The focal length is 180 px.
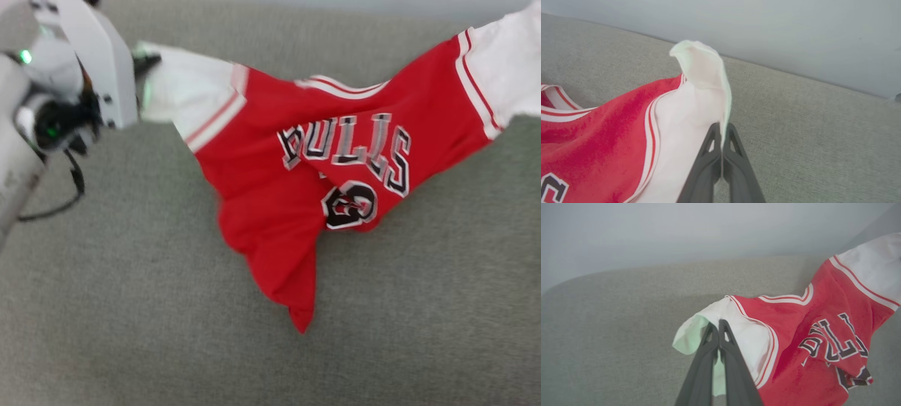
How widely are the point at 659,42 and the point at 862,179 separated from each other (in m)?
0.322

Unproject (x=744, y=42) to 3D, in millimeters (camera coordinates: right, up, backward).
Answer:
(52, 127, -398)

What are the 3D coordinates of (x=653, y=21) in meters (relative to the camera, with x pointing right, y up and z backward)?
(-0.158, 0.187, -0.422)

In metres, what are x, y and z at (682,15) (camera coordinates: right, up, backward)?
(-0.080, 0.178, -0.377)

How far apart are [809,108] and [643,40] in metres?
0.266

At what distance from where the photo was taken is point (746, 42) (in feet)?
1.293

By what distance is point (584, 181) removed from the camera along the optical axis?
0.174m

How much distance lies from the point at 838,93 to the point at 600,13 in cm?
55.4

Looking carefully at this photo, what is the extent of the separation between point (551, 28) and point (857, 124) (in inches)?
19.56

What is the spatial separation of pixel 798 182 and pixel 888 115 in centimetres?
14.7

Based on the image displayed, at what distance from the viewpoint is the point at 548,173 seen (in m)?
0.169

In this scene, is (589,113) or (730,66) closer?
(589,113)

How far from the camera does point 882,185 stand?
196mm

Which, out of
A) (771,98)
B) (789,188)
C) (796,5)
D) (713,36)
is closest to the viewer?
(789,188)

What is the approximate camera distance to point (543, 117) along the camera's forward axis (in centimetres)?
20.2

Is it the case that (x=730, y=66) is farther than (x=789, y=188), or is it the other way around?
(x=730, y=66)

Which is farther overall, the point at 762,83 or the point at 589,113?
the point at 762,83

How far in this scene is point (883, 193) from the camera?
0.193 meters

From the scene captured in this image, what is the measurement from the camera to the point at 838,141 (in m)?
0.214

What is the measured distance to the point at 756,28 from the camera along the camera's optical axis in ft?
1.142

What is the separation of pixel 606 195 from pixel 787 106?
0.702ft

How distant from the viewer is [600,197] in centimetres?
16.7

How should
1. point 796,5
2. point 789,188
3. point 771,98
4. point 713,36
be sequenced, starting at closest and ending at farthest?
point 789,188 → point 771,98 → point 796,5 → point 713,36
